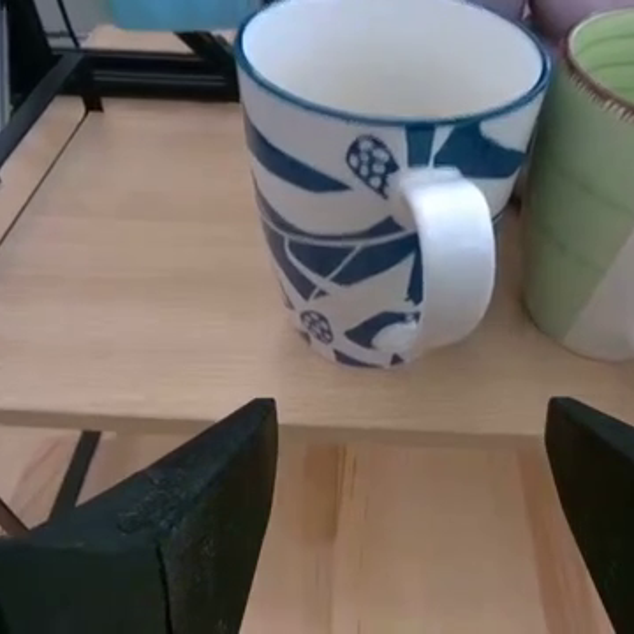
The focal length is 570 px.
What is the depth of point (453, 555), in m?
0.315
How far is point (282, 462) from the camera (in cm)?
34.6
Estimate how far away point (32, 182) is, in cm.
27.4
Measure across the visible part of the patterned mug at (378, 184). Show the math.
Physical size ~ 7.4 cm
Edges: (254, 184), (515, 184)
Size in pixels = 515 - 254 = 261 px
